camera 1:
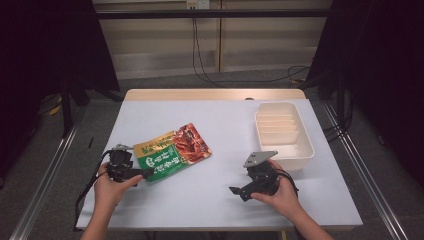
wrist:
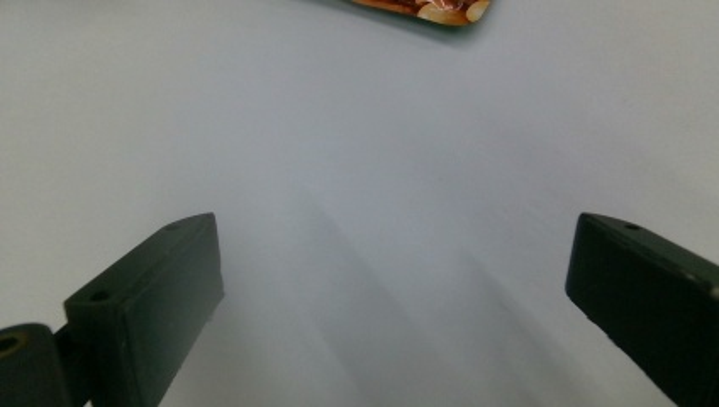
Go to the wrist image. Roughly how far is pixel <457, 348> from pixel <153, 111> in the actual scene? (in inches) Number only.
6.6
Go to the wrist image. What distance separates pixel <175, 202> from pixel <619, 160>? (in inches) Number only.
7.1
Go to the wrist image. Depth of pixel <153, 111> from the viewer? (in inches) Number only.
6.8
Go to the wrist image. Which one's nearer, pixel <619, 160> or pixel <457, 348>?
pixel <457, 348>
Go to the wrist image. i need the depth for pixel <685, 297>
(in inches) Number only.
2.5
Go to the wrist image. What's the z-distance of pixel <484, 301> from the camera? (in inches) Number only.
4.9
